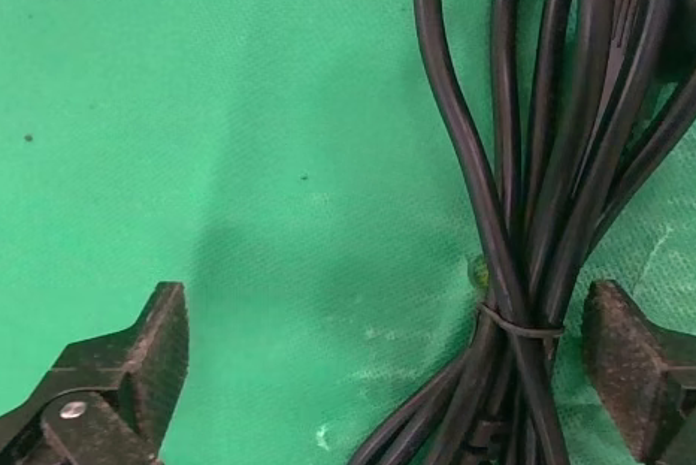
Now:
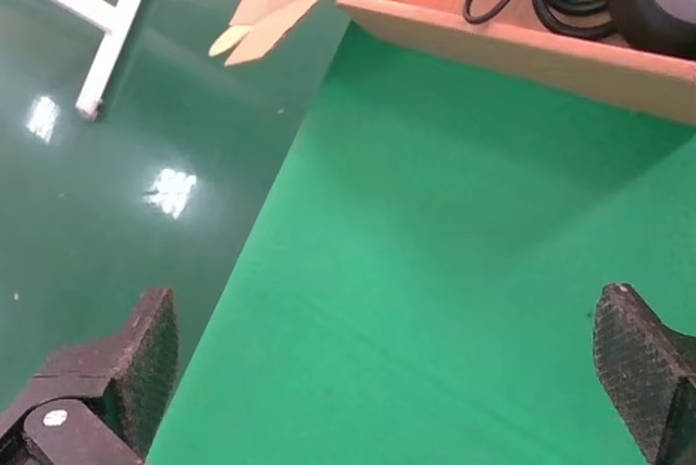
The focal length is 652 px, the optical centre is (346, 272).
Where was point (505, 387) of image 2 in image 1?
out of view
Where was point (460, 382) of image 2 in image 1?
out of view
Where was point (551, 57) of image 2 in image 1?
out of view
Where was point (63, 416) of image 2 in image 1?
on the gripper
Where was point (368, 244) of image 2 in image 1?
out of view
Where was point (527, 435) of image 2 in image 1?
out of view
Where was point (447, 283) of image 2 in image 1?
out of view
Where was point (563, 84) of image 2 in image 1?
out of view
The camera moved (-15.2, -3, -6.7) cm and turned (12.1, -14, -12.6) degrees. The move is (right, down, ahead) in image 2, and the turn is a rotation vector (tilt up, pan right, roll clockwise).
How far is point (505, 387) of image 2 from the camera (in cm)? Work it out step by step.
In image 1: out of view, so can't triangulate
Depth by eye ≈ 30.9 cm
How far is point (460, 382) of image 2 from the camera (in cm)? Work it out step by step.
In image 1: out of view, so can't triangulate
Depth by eye ≈ 32.2 cm
